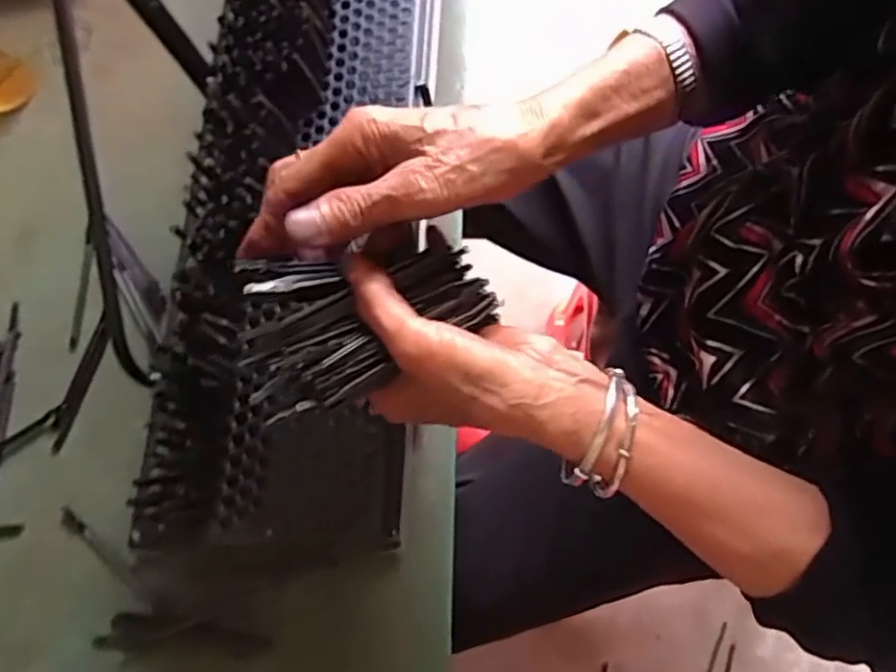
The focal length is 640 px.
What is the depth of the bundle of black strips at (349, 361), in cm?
32.9
